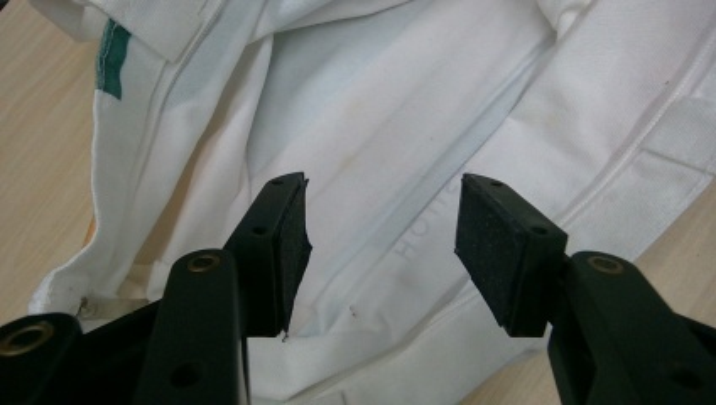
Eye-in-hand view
measured depth of pixel [659, 83]:
149 millimeters
pixel [502, 149] distance from lens:
171 millimeters
nearest pick (pixel [453, 221], pixel [505, 309]):
pixel [505, 309]
